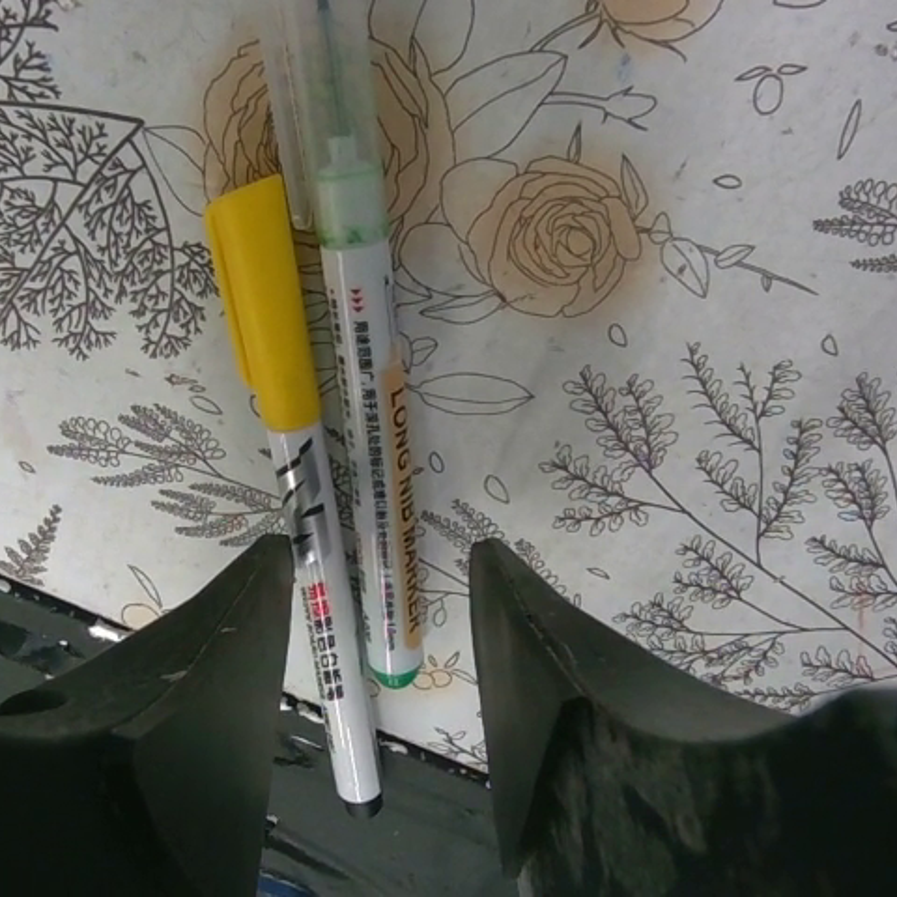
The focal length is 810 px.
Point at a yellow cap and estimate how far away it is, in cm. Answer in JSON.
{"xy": [247, 213], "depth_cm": 12.4}
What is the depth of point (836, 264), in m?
0.135
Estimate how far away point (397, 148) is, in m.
0.129
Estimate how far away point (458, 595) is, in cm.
16.9
